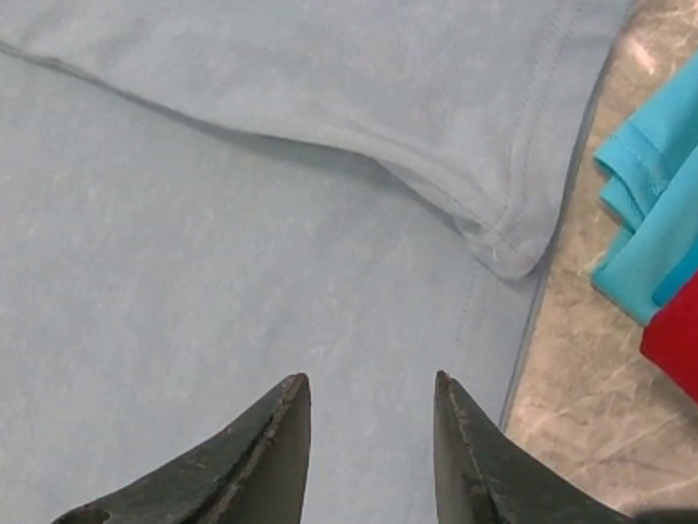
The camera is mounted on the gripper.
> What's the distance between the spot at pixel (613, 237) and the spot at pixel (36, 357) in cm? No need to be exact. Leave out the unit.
22
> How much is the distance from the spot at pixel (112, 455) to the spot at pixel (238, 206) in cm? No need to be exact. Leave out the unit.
10
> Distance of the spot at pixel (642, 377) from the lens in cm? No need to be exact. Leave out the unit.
25
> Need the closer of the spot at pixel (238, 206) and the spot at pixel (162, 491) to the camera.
spot at pixel (162, 491)
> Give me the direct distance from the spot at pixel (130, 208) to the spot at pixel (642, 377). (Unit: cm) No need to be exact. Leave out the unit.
20
